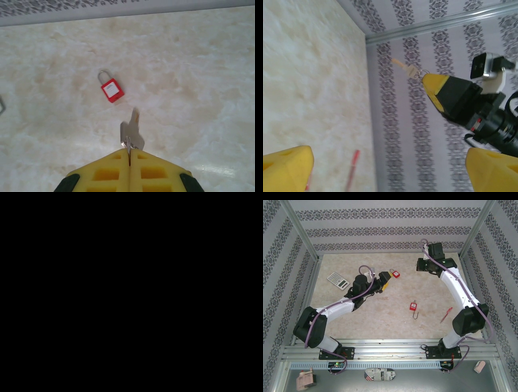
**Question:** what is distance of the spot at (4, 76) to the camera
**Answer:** Approximately 50.5 centimetres.

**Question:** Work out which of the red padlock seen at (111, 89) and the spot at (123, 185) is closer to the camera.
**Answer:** The spot at (123, 185).

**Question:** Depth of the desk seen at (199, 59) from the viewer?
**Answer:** Approximately 35.5 centimetres.

